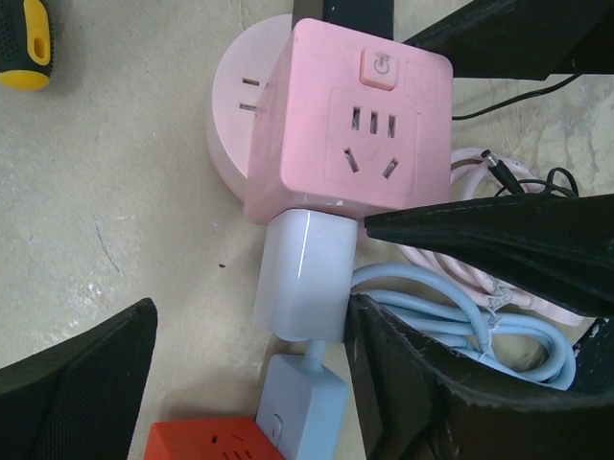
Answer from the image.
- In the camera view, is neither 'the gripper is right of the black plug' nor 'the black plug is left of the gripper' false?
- No
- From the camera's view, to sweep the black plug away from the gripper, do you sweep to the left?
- No
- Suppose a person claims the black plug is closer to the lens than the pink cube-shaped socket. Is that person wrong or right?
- Wrong
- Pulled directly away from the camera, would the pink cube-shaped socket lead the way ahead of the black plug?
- No
